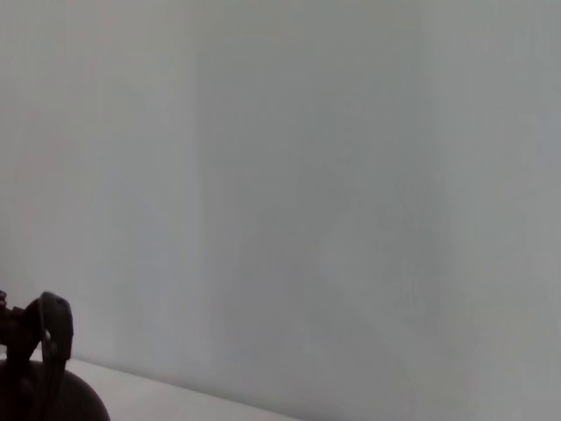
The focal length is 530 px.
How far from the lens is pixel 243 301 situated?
56.9cm

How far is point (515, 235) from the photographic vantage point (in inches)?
15.89

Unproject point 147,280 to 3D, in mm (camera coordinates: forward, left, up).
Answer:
(654, 170, -84)

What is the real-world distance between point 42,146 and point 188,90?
28.6 centimetres

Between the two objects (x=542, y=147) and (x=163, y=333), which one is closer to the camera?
(x=542, y=147)

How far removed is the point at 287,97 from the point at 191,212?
0.179m

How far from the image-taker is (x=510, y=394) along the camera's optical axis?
42.4 centimetres

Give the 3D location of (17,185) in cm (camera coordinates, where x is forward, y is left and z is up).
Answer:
(78.2, 39.2, 3.9)

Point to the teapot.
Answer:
(40, 391)

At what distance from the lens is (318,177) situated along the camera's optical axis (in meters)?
0.491

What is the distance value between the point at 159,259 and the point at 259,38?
0.286 m

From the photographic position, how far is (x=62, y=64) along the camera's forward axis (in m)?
0.684

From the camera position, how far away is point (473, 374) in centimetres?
43.8

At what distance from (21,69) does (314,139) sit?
480mm

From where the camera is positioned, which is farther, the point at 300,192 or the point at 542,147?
the point at 300,192

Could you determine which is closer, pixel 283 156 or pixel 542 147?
pixel 542 147

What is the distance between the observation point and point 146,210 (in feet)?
2.076

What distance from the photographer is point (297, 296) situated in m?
0.526
